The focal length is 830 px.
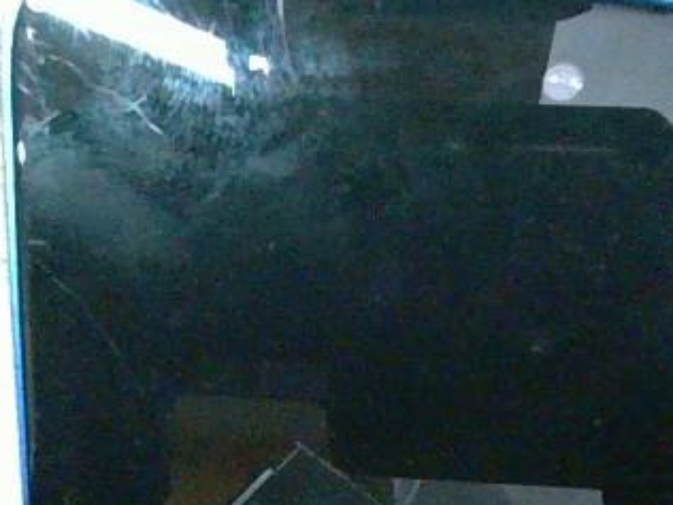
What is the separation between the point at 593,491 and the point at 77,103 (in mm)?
61

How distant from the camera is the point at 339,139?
72 mm

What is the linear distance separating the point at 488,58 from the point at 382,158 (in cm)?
1.2

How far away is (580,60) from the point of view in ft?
0.225

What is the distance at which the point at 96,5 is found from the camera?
0.065 meters

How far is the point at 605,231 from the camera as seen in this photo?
7.4 cm

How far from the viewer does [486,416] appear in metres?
0.081

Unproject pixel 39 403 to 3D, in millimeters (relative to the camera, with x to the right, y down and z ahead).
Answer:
(-29, 15, 81)

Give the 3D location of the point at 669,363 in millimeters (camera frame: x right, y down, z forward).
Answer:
(31, 10, 77)

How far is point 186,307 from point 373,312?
1.8 centimetres

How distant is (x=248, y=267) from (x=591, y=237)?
31 mm

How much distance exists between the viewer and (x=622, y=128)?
70 mm

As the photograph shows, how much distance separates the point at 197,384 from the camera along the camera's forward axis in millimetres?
81

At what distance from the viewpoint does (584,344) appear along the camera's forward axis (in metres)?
0.077

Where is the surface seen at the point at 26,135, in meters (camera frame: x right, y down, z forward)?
(-0.026, -0.010, 0.070)

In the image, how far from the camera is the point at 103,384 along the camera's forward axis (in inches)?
3.17

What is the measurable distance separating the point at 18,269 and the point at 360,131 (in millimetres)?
33

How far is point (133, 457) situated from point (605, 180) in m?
0.053
